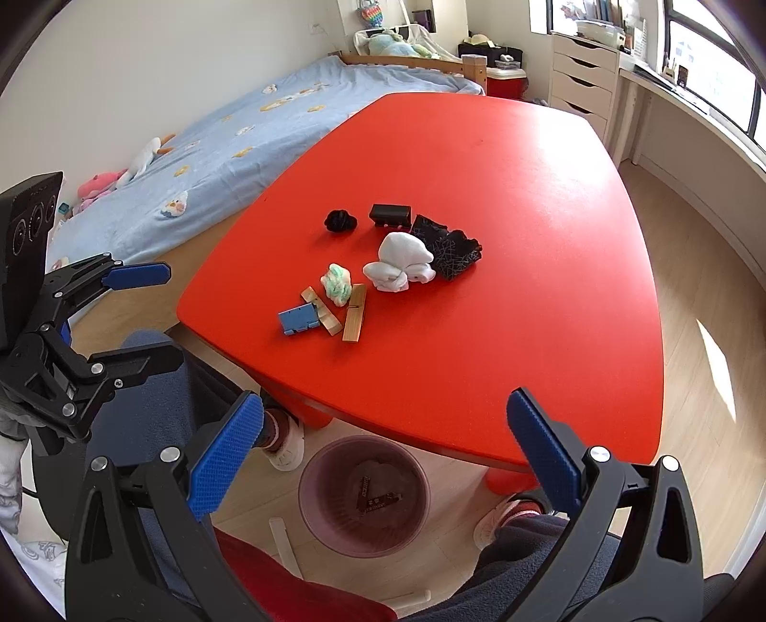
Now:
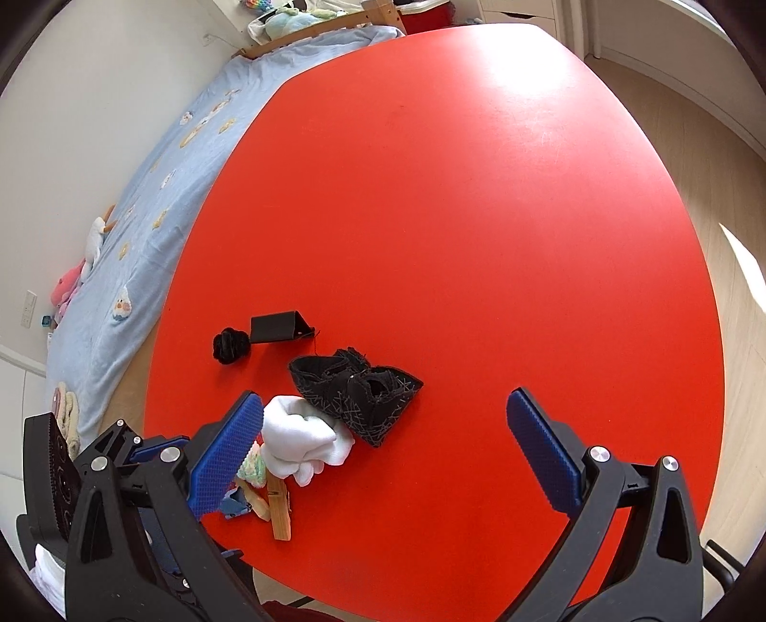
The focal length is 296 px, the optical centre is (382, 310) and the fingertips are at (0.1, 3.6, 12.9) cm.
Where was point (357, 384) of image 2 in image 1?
[457, 231]
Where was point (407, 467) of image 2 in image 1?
[463, 299]
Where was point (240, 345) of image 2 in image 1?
[350, 222]
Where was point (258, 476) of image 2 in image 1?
[344, 292]
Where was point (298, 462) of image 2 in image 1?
[401, 270]
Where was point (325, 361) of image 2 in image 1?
[433, 224]
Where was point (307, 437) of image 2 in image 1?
[420, 249]
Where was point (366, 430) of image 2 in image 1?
[452, 259]
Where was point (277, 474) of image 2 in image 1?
[382, 275]
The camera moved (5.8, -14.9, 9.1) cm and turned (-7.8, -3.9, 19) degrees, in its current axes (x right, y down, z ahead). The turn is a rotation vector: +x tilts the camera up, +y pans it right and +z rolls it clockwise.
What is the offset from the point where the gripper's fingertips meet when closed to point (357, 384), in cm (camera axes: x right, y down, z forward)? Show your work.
Match in image 1: (457, 231)
Lens distortion: small
Without the rotation = (457, 231) rotated by (7.8, 3.9, -19) degrees = (444, 159)
Parallax in y = 159 − 384 = -225 px
Pixels from centre = 159 − 310 = -151 px
Depth = (focal length × move down − pixels from centre × move ahead) / parallax = (296 × (-14.9) − (-151) × 9.1) / (-225) = (-4410.4 − (-1374.1)) / (-225) = -3036.3 / (-225) = 13.5 cm
Right of the camera = (x − centre x) × depth / focal length = (357 − 382) × 13.5 / 296 = -1.1 cm
Down from the camera = (y − centre y) × depth / focal length = (384 − 310) × 13.5 / 296 = 3.4 cm
Offset = (right, down, depth) − fingertips = (-1.1, 3.4, 13.5) − (0.1, 3.6, 12.9) = (-1.2, -0.2, 0.6) cm
Between the fingers? maybe
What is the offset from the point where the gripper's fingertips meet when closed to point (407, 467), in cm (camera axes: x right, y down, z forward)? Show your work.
Match in image 1: (463, 299)
Lens distortion: too large to triangulate
Depth ≈ 14.1 cm
Right of the camera ≈ 1.3 cm
Down from the camera ≈ 8.4 cm
Offset = (right, down, depth) − fingertips = (1.3, 8.4, 14.1) − (0.1, 3.6, 12.9) = (1.2, 4.8, 1.2) cm
Between the fingers? no
